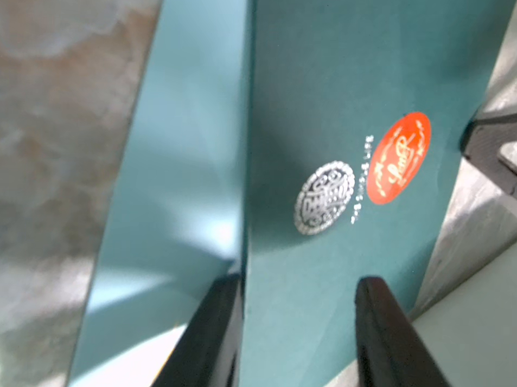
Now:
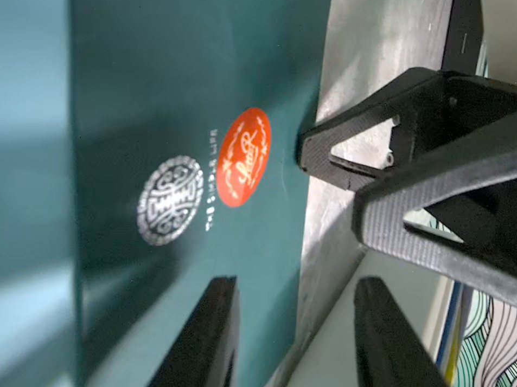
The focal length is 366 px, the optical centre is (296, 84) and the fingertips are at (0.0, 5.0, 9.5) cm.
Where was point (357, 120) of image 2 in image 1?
out of view
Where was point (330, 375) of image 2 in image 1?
[452, 337]
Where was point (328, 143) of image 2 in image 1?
[501, 138]
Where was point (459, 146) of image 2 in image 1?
out of view
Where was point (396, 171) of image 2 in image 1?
out of view
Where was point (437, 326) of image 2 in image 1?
out of view
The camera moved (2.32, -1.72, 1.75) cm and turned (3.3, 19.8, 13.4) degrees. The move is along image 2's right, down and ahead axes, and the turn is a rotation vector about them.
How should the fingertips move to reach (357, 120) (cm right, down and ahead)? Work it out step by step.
Same point in image 1: out of view, so can't triangulate
Depth: about 17.1 cm
Right of the camera: about 2.8 cm
Down from the camera: about 1.5 cm
From the fingertips = (right, down, depth) - fingertips = (2.8, 1.5, 17.1) - (0.0, 5.0, 9.5) = (2.8, -3.5, 7.6) cm
Is that point where the fingertips would close? no
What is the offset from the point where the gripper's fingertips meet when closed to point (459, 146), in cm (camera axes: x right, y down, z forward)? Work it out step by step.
Same point in image 1: out of view, so can't triangulate
Depth: about 13.1 cm
Right of the camera = (x - centre x) * depth / focal length = (459 - 296) * 13.1 / 366 = 5.8 cm
Down from the camera = (y - centre y) * depth / focal length = (146 - 84) * 13.1 / 366 = 2.2 cm
From the fingertips = (right, down, depth) - fingertips = (5.8, 2.2, 13.1) - (0.0, 5.0, 9.5) = (5.8, -2.8, 3.6) cm
Is that point where the fingertips would close? no
